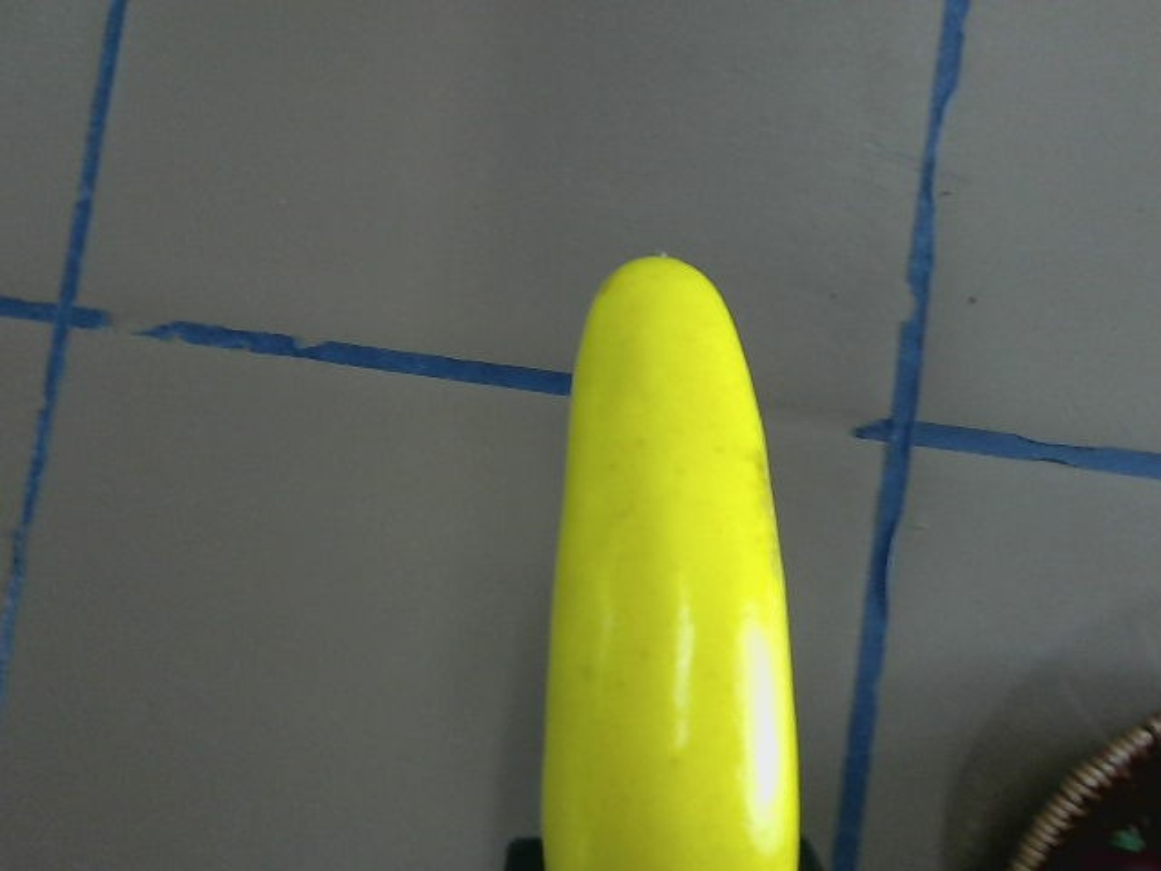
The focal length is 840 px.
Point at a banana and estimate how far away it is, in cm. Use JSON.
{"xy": [672, 748], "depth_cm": 12.3}
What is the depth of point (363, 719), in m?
0.37
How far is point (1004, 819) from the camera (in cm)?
32.6
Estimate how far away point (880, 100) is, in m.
0.35
